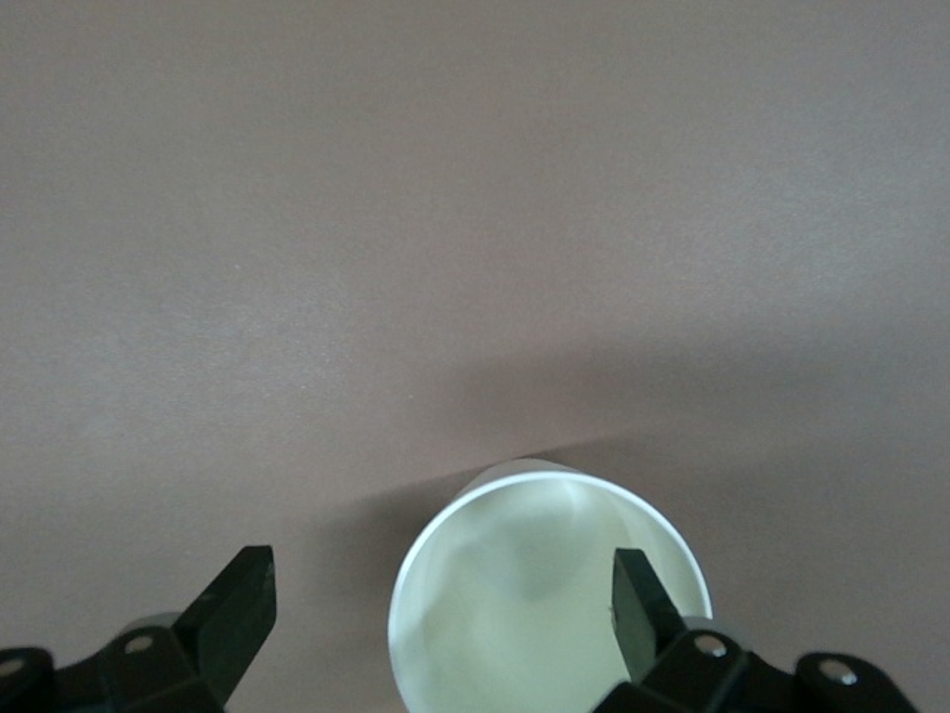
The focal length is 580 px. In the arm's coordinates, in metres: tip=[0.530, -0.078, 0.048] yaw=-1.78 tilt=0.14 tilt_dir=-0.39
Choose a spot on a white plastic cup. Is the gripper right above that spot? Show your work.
White plastic cup: at (499, 609)
Going straight down, the gripper lands at: (448, 540)
Offset right in the picture ≈ 0.018 m
Offset up in the picture ≈ -0.025 m
Picture right, in the arm's axes = (cos(yaw), sin(yaw)) = (cos(-1.78), sin(-1.78)) = (-0.208, -0.978)
Picture up, in the arm's axes = (-sin(yaw), cos(yaw)) = (0.978, -0.208)
Move = offset right × picture right + offset up × picture up = 0.018 × (-0.208, -0.978) + (-0.025) × (0.978, -0.208) = (-0.028, -0.012) m
Target = tip + move = (0.530, -0.078) + (-0.028, -0.012) = (0.502, -0.090) m
Distance to move = √((-0.028)² + (-0.012)²) = 0.030 m
Lined up (within 0.02 m)? 0.030 ≥ 0.02, so no
